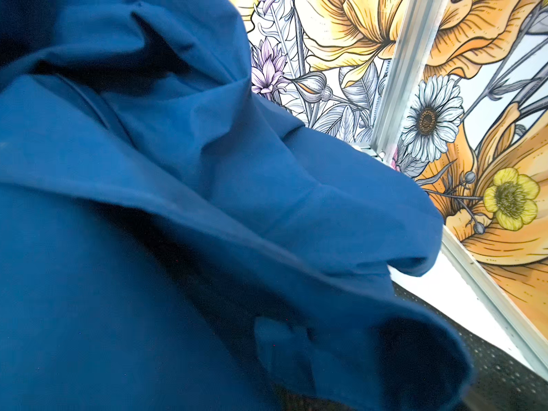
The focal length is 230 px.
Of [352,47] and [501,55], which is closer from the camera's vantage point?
[501,55]

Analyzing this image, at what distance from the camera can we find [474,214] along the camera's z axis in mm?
301

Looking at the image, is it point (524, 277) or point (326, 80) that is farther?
point (326, 80)

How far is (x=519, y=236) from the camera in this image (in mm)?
250

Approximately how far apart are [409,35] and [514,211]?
0.933 ft

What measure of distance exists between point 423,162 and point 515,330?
0.244 metres

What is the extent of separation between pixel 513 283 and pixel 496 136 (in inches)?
6.42

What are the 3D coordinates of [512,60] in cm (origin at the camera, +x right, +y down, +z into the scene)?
(25.9, -14.8, 25.1)

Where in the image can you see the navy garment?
(135, 214)

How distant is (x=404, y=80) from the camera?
0.394 metres

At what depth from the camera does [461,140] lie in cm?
31.4

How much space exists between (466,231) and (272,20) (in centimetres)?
39.6

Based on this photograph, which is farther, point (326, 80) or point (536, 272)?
point (326, 80)

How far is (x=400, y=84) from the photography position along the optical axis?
0.400 meters

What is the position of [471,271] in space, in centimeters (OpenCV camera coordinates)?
(26.3, 8.3, 29.5)

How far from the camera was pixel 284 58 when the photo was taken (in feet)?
1.240

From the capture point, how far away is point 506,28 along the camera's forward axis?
255mm

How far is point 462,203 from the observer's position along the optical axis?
0.318 m
